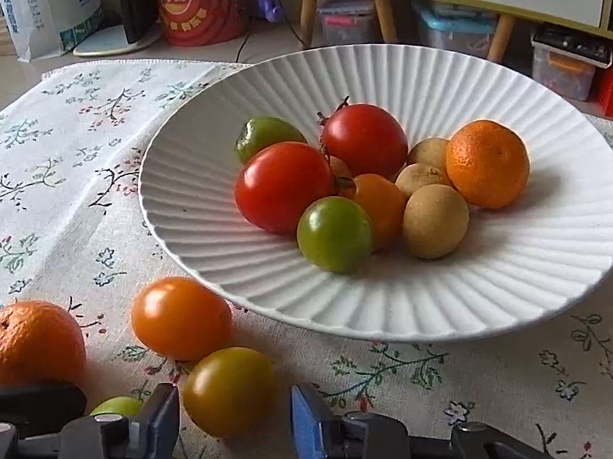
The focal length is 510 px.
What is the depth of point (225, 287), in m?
0.16
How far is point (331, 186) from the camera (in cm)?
19.0
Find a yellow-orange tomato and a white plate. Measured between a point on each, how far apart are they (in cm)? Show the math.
Yellow-orange tomato: at (228, 390), depth ≈ 15.4 cm
White plate: at (479, 304), depth ≈ 14.7 cm
Offset in the image plane ≈ 8.2 cm
Depth offset = 15.4 − 14.7 = 0.7 cm
Distance = √(offset in the image plane² + depth offset²) = √(8.2² + 0.7²) = 8.2 cm
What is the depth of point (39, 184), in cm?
29.9
